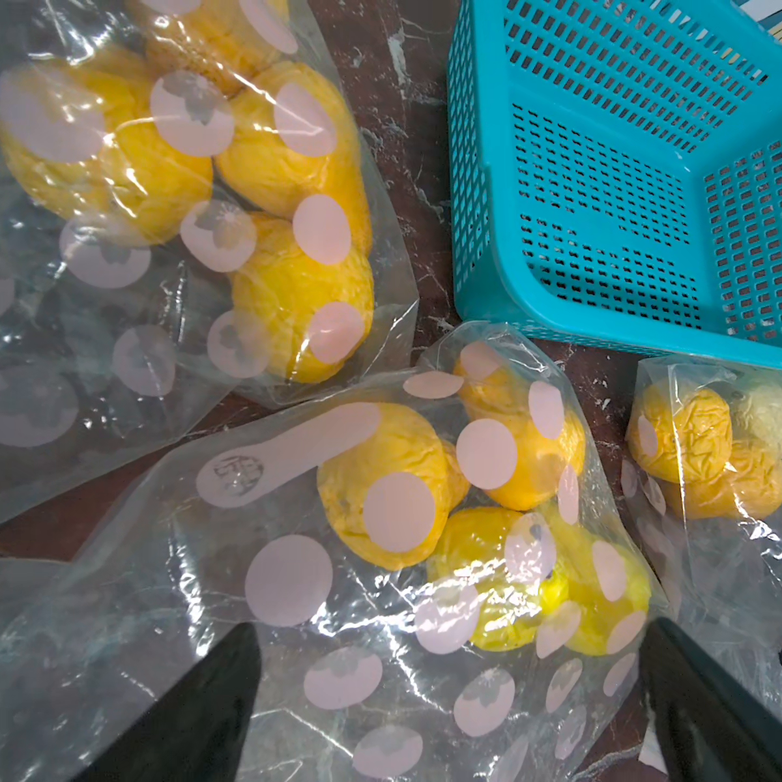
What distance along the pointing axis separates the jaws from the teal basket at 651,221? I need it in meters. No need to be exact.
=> 0.36 m
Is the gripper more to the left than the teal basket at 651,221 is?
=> yes
